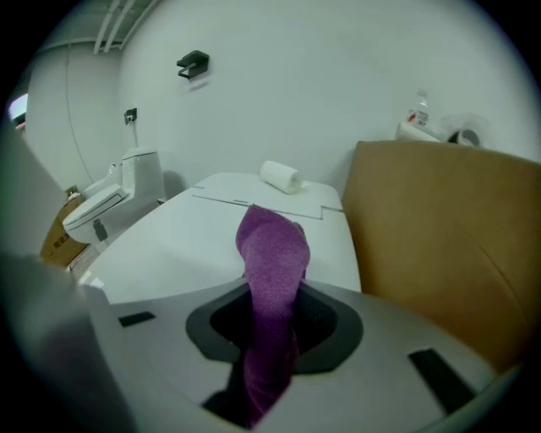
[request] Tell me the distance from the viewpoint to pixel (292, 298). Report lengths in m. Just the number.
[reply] 0.076
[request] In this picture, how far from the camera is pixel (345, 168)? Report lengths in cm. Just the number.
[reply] 44.0
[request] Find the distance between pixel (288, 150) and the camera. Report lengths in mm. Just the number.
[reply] 488
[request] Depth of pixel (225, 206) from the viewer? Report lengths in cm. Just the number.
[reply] 24.2
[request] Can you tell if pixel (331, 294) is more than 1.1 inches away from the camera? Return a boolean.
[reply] true
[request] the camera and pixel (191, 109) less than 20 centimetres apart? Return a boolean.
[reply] false
